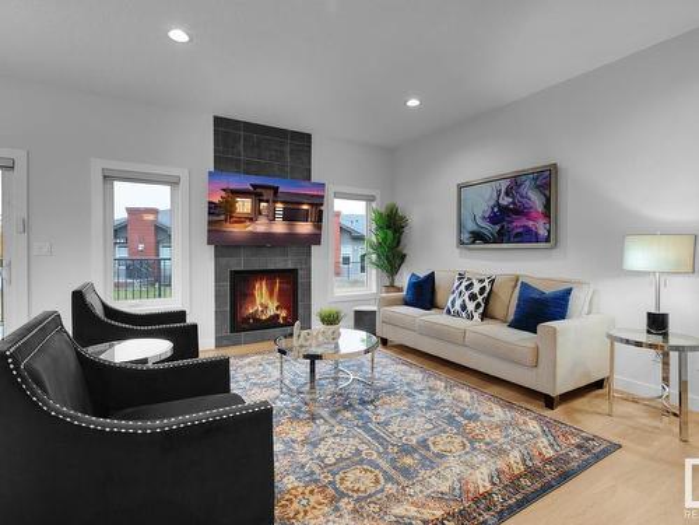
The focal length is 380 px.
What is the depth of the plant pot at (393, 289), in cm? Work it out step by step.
Edges: (382, 289), (402, 289)
True size ≈ 28.9 cm
Apparent size = 402 - 382 = 20 px
Distance = focal length × true size / apparent size = 380 × 28.9 / 20 = 549.1 cm
